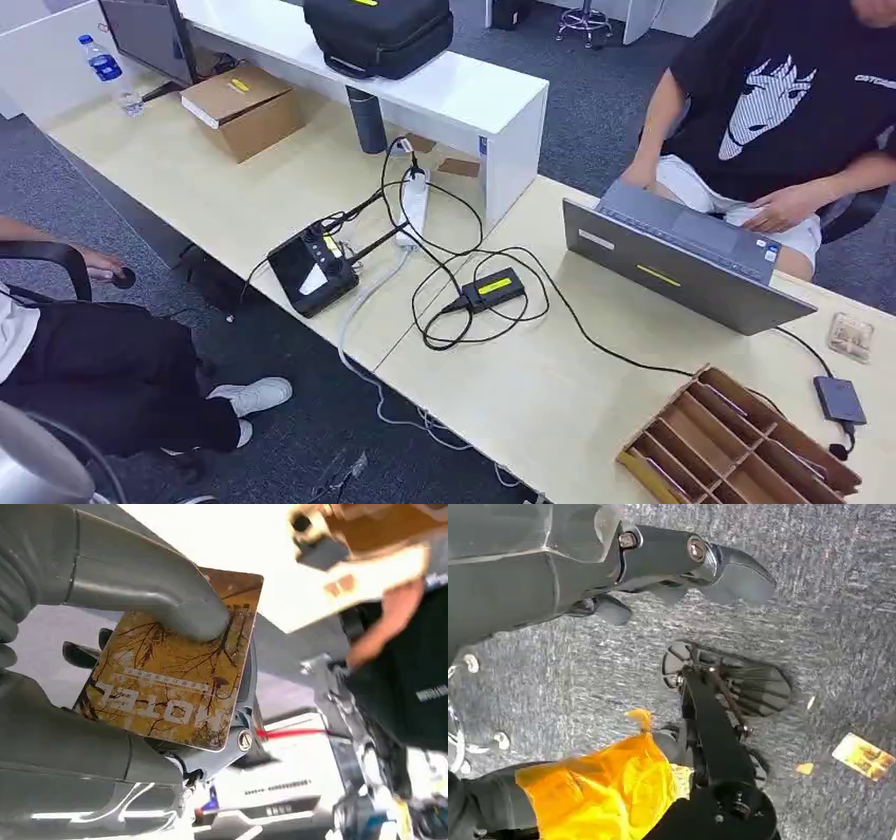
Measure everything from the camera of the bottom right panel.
A grasp on the yellow card at pixel [863, 756] requires a jaw opening of about 55 mm.
Lengthwise, the yellow card at pixel [863, 756] comes in at around 90 mm.
